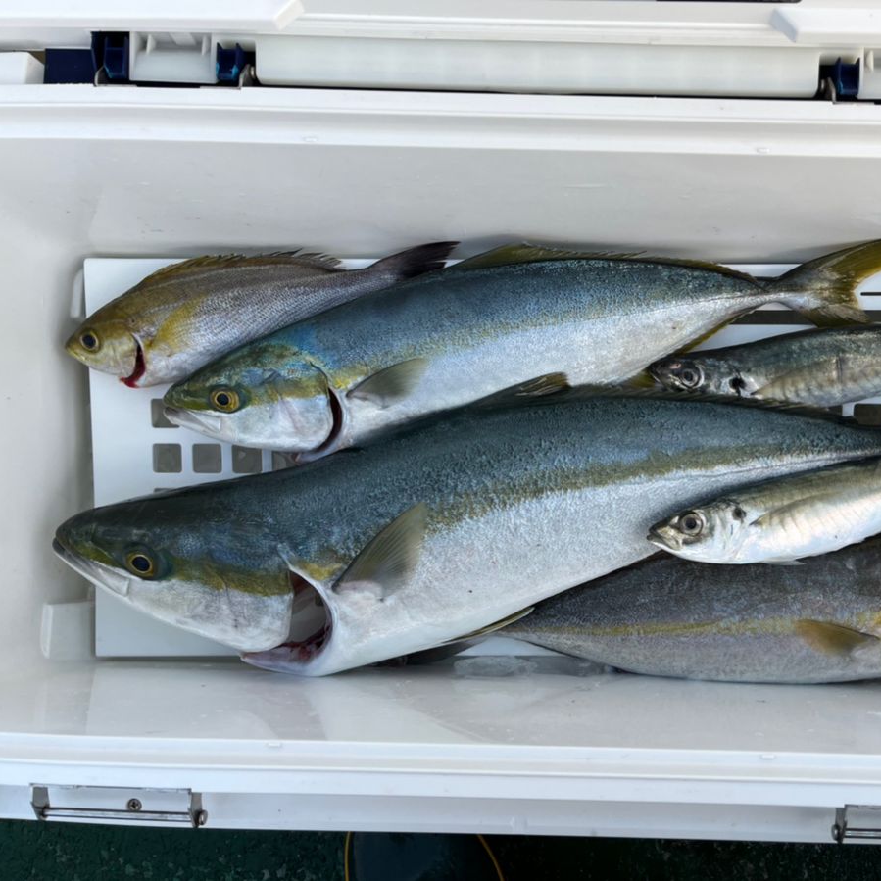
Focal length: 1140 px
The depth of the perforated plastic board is 91.6 cm.
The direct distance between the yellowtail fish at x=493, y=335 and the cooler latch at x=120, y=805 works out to 39.0 cm.
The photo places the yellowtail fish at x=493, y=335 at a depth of 82.1 cm.
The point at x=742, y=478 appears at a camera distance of 79.1 cm.
